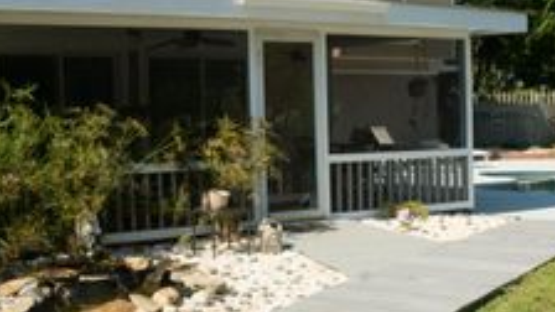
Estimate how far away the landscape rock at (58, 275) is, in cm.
744.1
